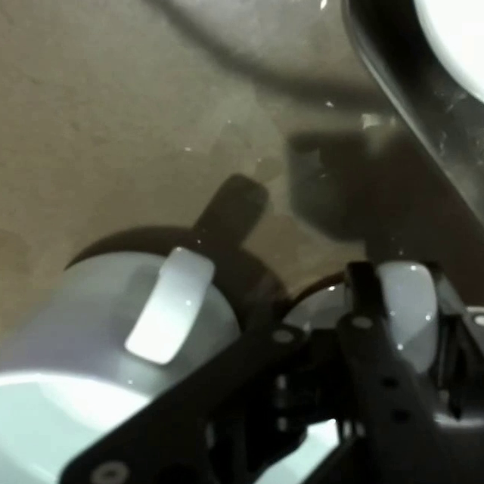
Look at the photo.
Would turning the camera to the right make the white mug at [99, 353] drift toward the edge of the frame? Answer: Yes
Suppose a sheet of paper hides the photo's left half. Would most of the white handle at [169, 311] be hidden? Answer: Yes
